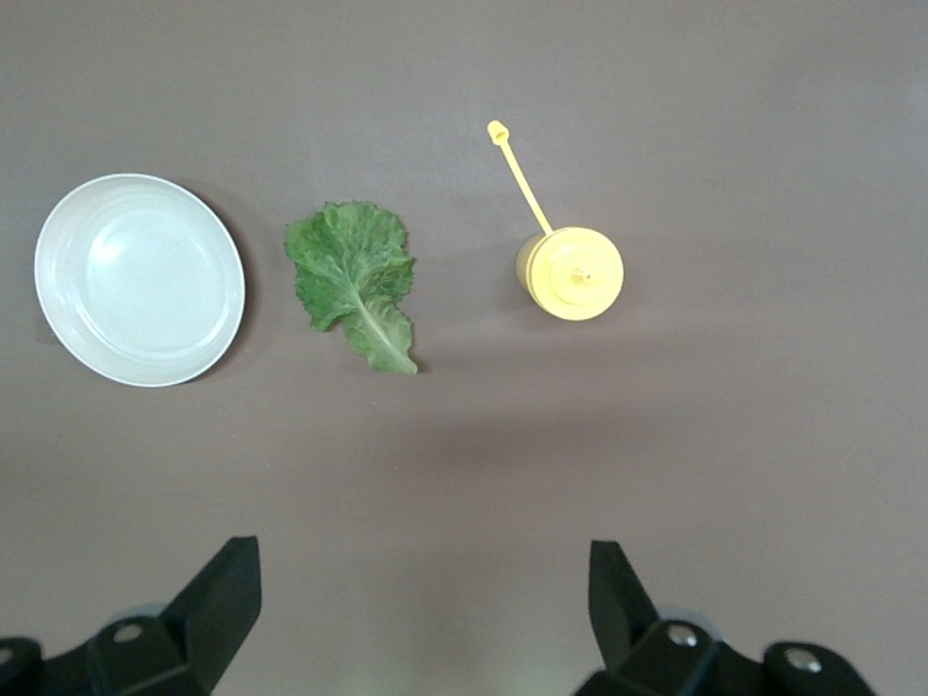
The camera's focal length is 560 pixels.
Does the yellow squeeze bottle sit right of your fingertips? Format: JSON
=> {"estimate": true}
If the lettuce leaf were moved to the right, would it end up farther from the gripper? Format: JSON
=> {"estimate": false}
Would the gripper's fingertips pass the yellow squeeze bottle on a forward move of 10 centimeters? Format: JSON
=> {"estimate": false}
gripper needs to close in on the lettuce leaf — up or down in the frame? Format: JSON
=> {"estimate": "up"}
